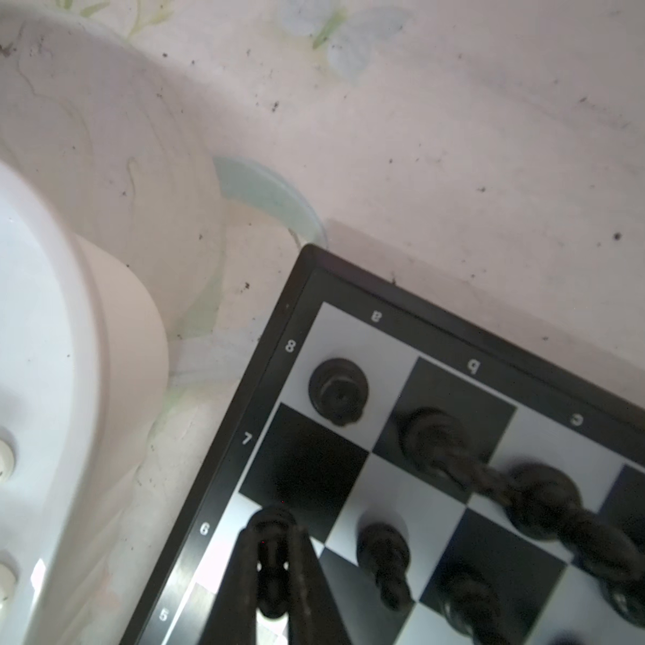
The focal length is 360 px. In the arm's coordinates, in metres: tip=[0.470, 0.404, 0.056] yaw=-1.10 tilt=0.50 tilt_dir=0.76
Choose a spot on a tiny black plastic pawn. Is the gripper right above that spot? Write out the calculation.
Tiny black plastic pawn: pixel (272, 563)
Where the gripper would land: (278, 508)
Error right in the image ~ 0.003 m
Error up in the image ~ 0.001 m
Image right, in the arm's axes = (cos(yaw), sin(yaw)) = (cos(-1.10), sin(-1.10)) = (0.454, -0.891)
Image up, in the arm's axes = (-sin(yaw), cos(yaw)) = (0.891, 0.454)
Move = error right * image right + error up * image up = 0.003 * (0.454, -0.891) + 0.001 * (0.891, 0.454) = (0.002, -0.002) m
Goal = tip + move = (0.470, 0.404) + (0.002, -0.002) = (0.472, 0.402) m
Length of the move = sqrt(0.002**2 + (-0.002)**2) = 0.003 m
Lined up (within 0.02 m)? 0.003 < 0.02, so yes
